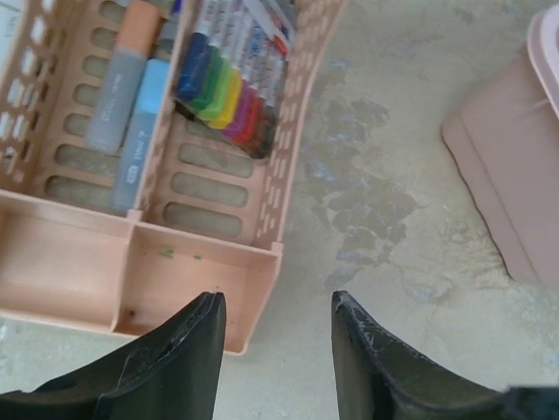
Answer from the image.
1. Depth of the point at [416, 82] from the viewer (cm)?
40.8 centimeters
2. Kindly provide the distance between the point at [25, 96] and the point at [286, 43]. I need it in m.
0.188 meters
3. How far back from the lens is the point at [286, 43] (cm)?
34.9 centimeters
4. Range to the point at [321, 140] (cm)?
37.0 centimeters
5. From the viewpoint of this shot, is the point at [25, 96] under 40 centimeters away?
yes
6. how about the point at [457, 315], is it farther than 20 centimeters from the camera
yes
